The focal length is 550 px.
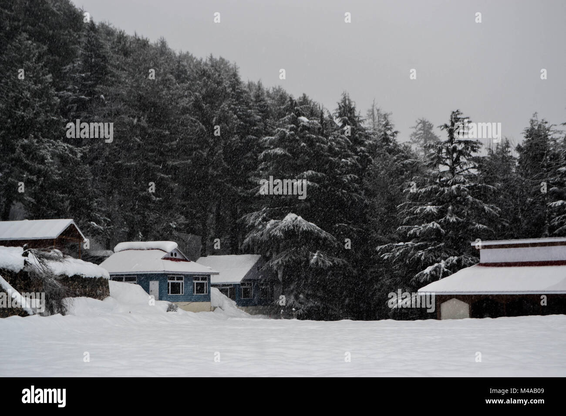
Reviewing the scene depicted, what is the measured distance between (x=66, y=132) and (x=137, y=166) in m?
6.28

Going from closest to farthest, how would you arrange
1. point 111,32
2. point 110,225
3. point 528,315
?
point 528,315, point 110,225, point 111,32

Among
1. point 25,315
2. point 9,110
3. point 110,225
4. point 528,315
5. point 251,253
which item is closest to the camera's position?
point 25,315

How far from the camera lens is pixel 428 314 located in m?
38.8

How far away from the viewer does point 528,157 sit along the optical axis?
4416 cm

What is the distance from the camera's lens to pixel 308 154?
46.3m

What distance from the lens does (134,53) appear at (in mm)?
51312

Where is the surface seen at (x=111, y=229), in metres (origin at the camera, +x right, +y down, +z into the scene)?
(-13.82, 1.77, 44.69)

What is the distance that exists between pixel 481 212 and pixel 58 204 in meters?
29.7

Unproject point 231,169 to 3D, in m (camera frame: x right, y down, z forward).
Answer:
(-4.99, -3.77, 53.59)

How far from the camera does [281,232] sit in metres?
42.6

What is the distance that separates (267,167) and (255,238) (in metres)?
6.62

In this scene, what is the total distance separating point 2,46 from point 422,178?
36220 mm

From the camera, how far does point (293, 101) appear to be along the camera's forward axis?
47.1m

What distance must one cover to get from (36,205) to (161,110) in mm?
14529

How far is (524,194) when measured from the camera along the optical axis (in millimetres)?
42938

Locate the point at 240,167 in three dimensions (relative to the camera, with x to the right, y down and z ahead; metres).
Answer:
(-4.16, -3.90, 53.72)

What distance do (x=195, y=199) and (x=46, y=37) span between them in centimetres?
2081

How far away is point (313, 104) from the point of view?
5709 centimetres
